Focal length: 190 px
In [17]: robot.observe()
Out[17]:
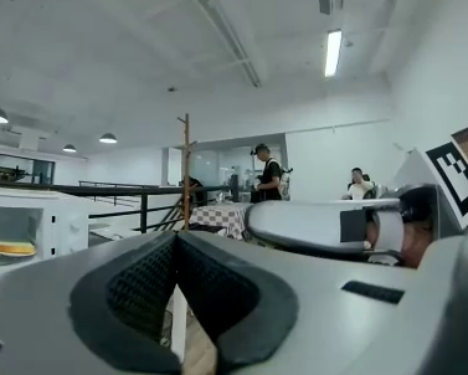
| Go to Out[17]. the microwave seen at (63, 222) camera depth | 0.42 meters |
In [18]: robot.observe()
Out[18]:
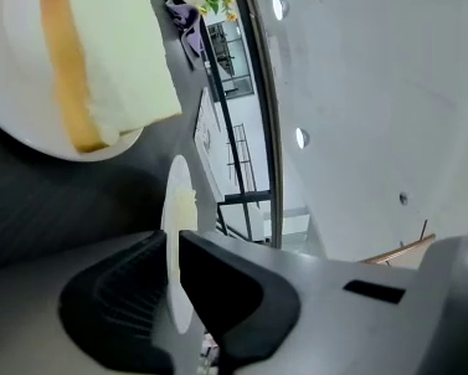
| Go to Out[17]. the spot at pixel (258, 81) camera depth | 4.00 meters |
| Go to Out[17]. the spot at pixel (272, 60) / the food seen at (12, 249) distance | 4.46 meters |
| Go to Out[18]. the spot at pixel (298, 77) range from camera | 5.00 meters |
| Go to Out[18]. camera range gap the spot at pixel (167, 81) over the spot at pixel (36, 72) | 0.09 meters |
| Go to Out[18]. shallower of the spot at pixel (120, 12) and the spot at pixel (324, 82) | The spot at pixel (120, 12) |
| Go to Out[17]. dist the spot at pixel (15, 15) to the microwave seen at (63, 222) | 3.59 meters |
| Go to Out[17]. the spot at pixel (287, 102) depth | 4.13 meters |
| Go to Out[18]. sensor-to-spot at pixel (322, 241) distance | 4.03 meters |
